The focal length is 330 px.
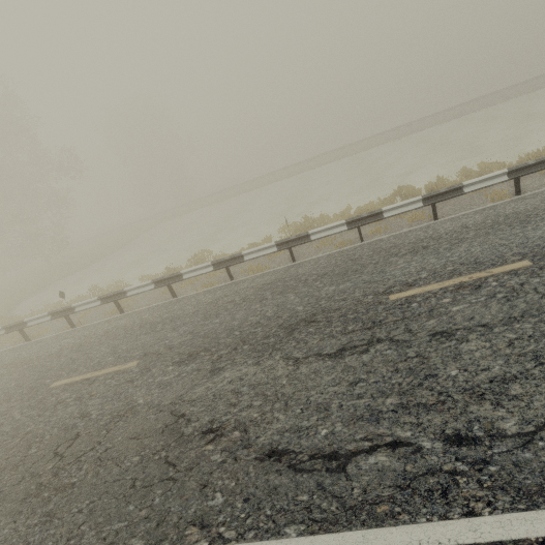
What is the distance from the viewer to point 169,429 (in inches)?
183

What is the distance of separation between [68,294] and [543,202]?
22.8m

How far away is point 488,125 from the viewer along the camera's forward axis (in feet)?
85.3

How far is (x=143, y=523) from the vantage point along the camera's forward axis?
137 inches

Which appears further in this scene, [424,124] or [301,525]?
[424,124]

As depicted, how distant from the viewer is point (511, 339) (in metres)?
3.94

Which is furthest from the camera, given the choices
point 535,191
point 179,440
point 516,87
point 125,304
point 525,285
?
point 516,87

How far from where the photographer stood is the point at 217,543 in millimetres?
3041

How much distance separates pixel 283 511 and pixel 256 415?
4.32 feet

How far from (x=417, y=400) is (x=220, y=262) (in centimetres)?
703

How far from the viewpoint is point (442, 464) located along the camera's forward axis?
2.95 m

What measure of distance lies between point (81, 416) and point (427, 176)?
57.1ft

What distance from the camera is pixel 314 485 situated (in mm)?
3197

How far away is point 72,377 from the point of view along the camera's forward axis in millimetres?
7280

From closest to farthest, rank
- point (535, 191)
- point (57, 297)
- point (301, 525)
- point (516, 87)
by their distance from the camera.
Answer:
1. point (301, 525)
2. point (535, 191)
3. point (57, 297)
4. point (516, 87)

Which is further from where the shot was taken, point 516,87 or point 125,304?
point 516,87

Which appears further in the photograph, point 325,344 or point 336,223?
point 336,223

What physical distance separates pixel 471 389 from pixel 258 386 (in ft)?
8.96

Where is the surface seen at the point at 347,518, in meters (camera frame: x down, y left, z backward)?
(2.18, -0.67, -2.84)

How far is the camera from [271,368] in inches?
200

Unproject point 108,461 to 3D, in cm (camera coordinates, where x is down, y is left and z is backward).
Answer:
(261, 226, -451)
